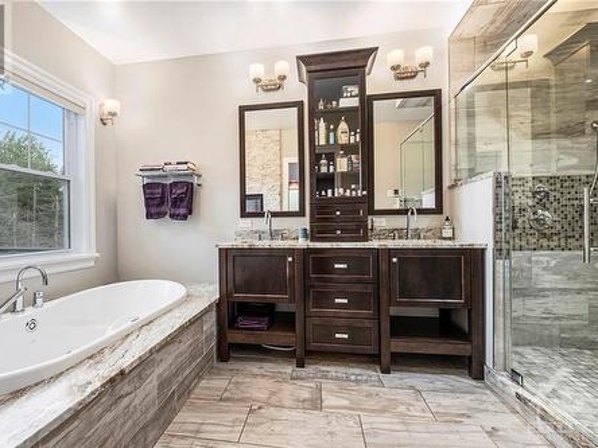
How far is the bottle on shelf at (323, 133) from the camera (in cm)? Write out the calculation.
Edge pixels: (322, 117), (322, 145)
Physical size ≈ 23.2 cm
Apparent size = 145 - 117 = 28 px
Focal length ≈ 310 px
Depth = focal length * physical size / apparent size = 310 * 23.2 / 28 = 256.9 cm
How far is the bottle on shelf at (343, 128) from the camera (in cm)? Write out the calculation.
Edge pixels: (343, 117), (343, 144)
Physical size ≈ 22.6 cm
Apparent size = 144 - 117 = 27 px
Depth = focal length * physical size / apparent size = 310 * 22.6 / 27 = 259.5 cm
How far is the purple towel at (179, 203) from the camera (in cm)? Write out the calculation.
Edge pixels: (181, 180), (181, 220)
Physical size ≈ 38.4 cm
Apparent size = 220 - 180 = 40 px
Depth = focal length * physical size / apparent size = 310 * 38.4 / 40 = 297.6 cm
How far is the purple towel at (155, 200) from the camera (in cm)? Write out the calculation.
Edge pixels: (155, 181), (155, 219)
Physical size ≈ 37.0 cm
Apparent size = 219 - 181 = 38 px
Depth = focal length * physical size / apparent size = 310 * 37.0 / 38 = 301.8 cm
